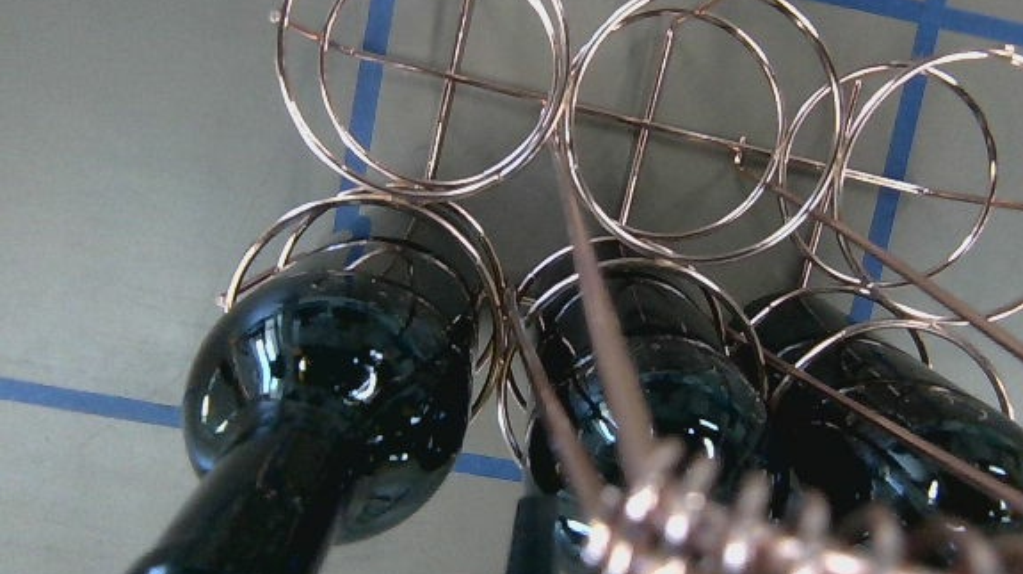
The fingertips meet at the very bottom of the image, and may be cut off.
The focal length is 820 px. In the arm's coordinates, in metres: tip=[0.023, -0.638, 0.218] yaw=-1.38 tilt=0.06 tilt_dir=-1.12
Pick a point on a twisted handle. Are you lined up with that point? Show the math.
Twisted handle: pixel (801, 573)
Where the gripper would land: (633, 539)
Gap right in the picture ≈ 0.024 m
Gap up in the picture ≈ 0.007 m, after correcting for the viewing angle (in raw pixels, the point is below the landing spot)
Picture right, in the arm's axes = (cos(yaw), sin(yaw)) = (cos(-1.38), sin(-1.38)) = (0.190, -0.982)
Picture up, in the arm's axes = (-sin(yaw), cos(yaw)) = (0.982, 0.190)
Move = gap right * picture right + gap up * picture up = 0.024 * (0.190, -0.982) + 0.007 * (0.982, 0.190) = (0.011, -0.022) m
Goal = tip + move = (0.023, -0.638) + (0.011, -0.022) = (0.034, -0.660) m
Length of the move = sqrt(0.011^2 + (-0.022)^2) = 0.025 m
Lined up (within 0.02 m)? 0.025 >= 0.02, so no
